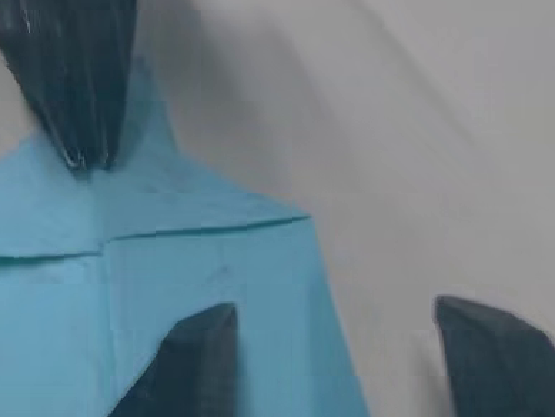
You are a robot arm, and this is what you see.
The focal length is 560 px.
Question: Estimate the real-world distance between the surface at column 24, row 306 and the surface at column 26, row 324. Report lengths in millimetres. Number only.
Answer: 4

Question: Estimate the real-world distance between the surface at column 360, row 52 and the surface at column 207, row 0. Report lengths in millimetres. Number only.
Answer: 57

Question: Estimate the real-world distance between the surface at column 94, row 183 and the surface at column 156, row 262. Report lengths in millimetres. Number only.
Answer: 27

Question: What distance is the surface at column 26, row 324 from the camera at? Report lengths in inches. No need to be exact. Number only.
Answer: 4

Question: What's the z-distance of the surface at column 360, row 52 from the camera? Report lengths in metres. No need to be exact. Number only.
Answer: 0.21

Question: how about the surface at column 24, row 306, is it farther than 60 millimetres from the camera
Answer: yes

